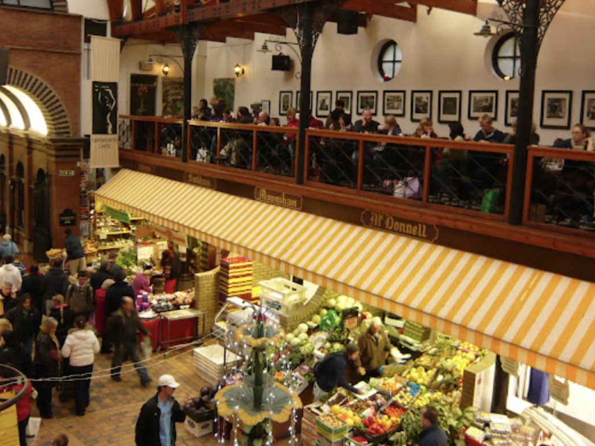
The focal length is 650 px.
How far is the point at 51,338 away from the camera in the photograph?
34.0 ft

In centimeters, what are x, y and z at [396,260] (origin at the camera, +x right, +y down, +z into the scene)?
(139, 53, 912)

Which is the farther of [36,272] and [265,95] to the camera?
[265,95]

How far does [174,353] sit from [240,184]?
12.3 ft

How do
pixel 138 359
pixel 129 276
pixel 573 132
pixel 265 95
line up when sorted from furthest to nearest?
pixel 265 95 → pixel 129 276 → pixel 138 359 → pixel 573 132

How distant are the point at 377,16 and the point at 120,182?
25.9 feet

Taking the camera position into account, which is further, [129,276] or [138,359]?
[129,276]

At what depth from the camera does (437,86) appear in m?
13.6

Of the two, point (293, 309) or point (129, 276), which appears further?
point (129, 276)

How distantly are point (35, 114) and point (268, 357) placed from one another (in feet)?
44.9

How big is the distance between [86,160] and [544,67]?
496 inches

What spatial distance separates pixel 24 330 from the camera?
1071cm

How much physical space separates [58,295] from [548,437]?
8.56m

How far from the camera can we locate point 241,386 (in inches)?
284

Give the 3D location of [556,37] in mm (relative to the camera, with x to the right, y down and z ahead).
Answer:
(4544, -3259, 11329)

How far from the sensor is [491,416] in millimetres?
9064

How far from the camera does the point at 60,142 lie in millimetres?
17847

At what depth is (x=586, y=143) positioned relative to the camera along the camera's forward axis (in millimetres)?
8095

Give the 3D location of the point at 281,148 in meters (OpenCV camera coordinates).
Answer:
(-0.31, -1.42, 12.38)

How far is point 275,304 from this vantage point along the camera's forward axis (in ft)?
42.0

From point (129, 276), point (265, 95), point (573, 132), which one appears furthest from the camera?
point (265, 95)

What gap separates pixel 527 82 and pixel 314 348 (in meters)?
5.89

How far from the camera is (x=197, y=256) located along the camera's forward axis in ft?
55.1
